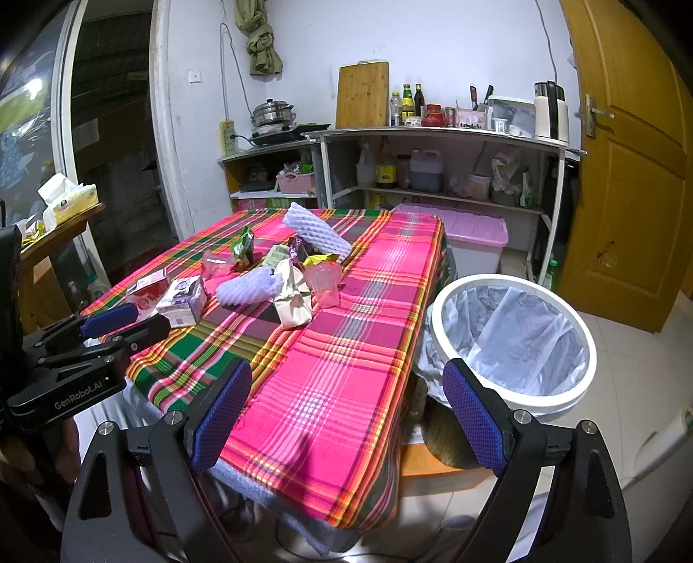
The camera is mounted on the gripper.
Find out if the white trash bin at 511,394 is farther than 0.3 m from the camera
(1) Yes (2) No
(2)
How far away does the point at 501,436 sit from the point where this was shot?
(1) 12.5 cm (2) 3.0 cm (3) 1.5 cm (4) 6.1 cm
(4)
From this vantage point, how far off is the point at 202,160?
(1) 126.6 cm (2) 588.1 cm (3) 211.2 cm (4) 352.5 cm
(1)
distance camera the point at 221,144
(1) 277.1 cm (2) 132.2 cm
(2)
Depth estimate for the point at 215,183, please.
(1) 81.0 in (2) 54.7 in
(2)
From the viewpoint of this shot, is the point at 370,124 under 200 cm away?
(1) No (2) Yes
(2)
